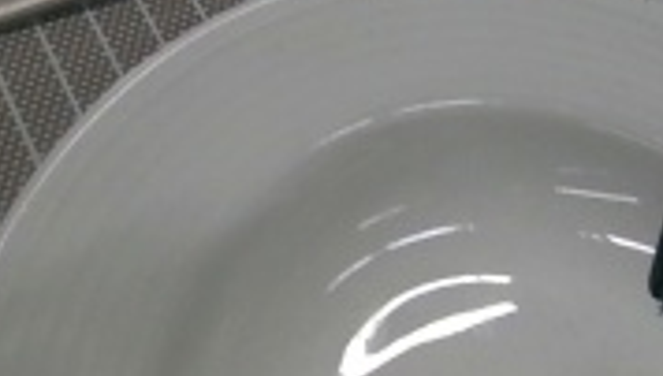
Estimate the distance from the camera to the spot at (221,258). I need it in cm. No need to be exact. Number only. 14
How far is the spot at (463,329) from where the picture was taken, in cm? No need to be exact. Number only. 16
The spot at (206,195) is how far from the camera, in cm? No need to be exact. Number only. 14
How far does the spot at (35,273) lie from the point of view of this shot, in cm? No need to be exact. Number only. 11
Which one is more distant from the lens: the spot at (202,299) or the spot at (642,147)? spot at (642,147)
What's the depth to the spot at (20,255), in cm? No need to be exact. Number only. 11
